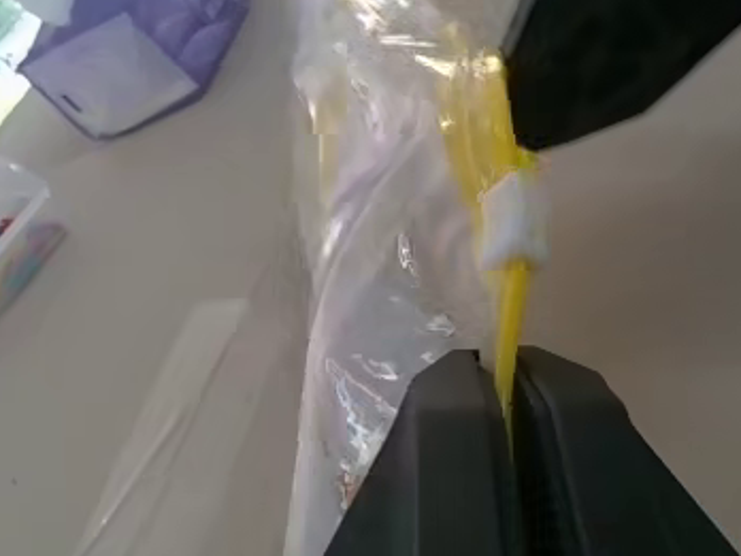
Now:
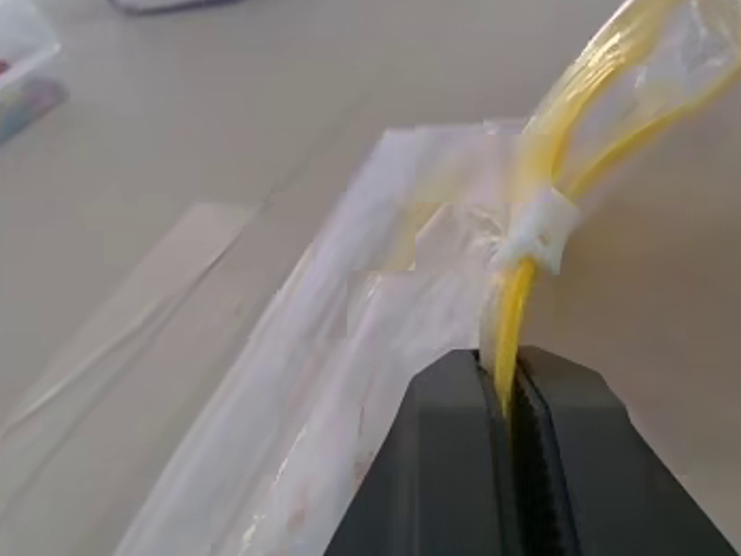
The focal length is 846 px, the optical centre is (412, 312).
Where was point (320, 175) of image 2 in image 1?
[300, 245]
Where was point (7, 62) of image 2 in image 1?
[9, 218]
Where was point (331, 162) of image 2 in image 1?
[307, 231]
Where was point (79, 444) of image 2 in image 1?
[142, 553]
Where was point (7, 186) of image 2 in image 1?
[34, 332]
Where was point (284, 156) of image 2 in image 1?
[265, 236]
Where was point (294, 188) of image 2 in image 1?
[280, 264]
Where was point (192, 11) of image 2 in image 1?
[160, 122]
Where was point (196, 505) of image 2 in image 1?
out of view
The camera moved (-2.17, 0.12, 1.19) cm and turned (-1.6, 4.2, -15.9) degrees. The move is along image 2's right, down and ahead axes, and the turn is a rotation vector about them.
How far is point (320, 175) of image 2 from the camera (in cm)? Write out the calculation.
Same point in image 1: (300, 245)
Lens distortion: small
Corrected for the turn = (300, 245) rotated by (1.6, -4.2, 15.9) degrees = (263, 183)
Parallax in x = 263 - 320 = -57 px
Pixels from centre = 263 - 412 = -149 px
Depth = (focal length * move right - pixels from centre * move ahead) / parallax = (846 * (-2.17) - (-149) * 1.19) / (-57) = (-1835.82 - (-177.31)) / (-57) = -1658.51 / (-57) = 29.1 cm
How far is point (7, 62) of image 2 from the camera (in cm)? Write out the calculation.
Same point in image 1: (9, 218)
Lens distortion: small
Corrected for the turn = (9, 218) rotated by (1.6, -4.2, 15.9) degrees = (-25, 70)
Parallax in x = -25 - 7 = -32 px
Pixels from centre = -25 - 412 = -437 px
Depth = (focal length * move right - pixels from centre * move ahead) / parallax = (846 * (-2.17) - (-437) * 1.19) / (-32) = (-1835.82 - (-520.03)) / (-32) = -1315.79 / (-32) = 41.1 cm
